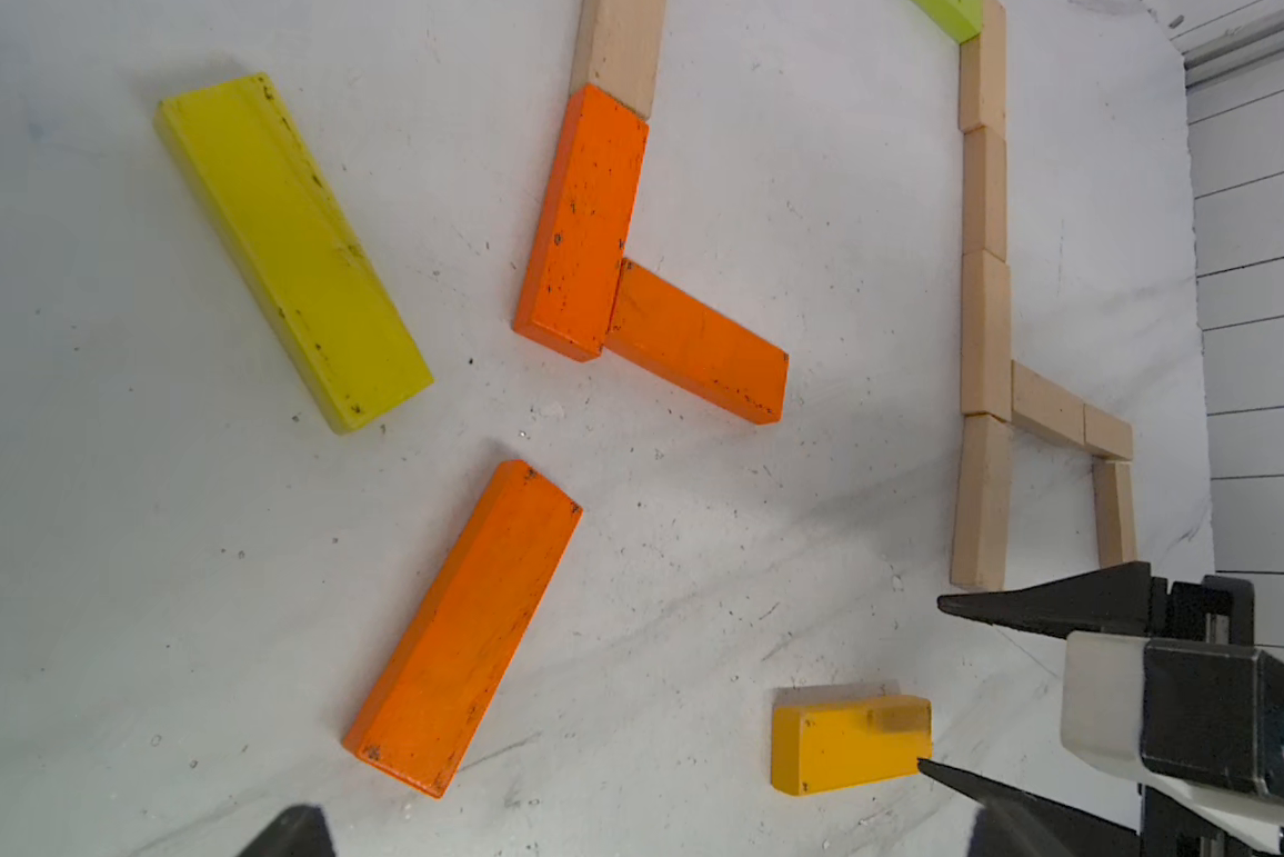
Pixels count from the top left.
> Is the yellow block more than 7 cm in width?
No
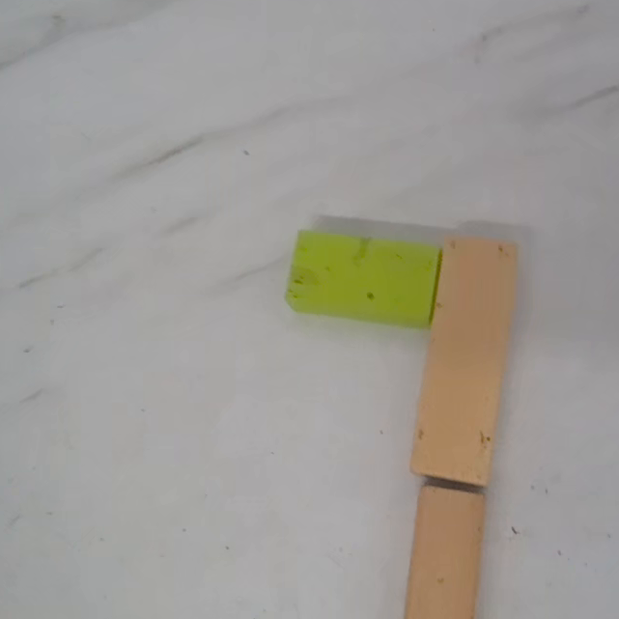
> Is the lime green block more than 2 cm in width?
Yes
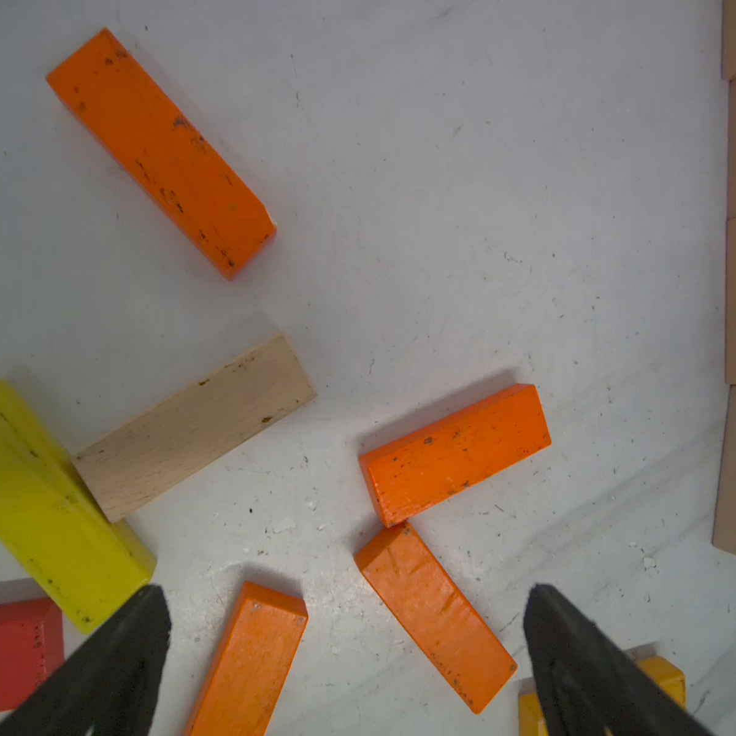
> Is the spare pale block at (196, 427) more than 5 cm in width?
No
